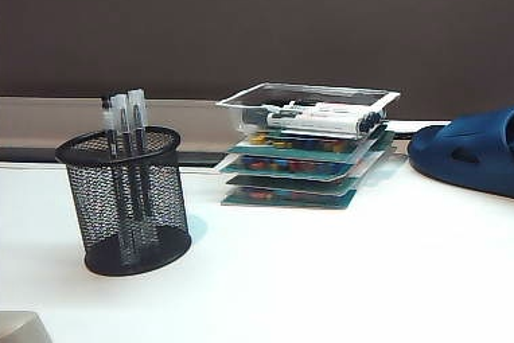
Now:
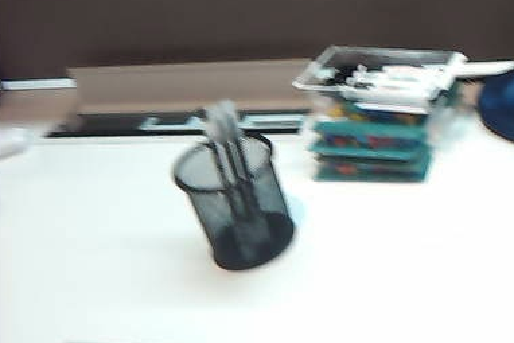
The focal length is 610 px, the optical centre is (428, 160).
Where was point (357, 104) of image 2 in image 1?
[281, 130]
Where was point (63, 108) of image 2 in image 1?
out of view
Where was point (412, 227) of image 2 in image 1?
[326, 245]
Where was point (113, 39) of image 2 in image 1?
[31, 72]
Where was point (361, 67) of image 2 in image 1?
[290, 103]
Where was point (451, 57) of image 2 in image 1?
[388, 94]
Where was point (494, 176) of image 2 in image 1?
[421, 208]
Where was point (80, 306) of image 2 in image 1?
out of view
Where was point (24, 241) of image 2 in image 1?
out of view
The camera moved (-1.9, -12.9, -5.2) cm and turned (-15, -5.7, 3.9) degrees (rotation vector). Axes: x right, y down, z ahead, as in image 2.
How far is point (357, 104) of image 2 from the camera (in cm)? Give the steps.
Match in image 1: (281, 130)
Lens distortion: small
With the camera's turn undone = (281, 130) rotated by (15, 5.7, -3.9) degrees = (332, -25)
Shift in y = -25 - 104 = -129 px
Pixels from centre = -25 - 160 = -185 px
Depth = (focal length * move down - pixels from centre * move ahead) / shift = (610 * (-12.9) - (-185) * (-5.2)) / (-129) = (-7869 - 962) / (-129) = -8831 / (-129) = 68.5 cm
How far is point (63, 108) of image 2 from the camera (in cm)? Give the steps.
Match in image 1: out of view, so can't triangulate
Estimated depth ≈ 89.9 cm
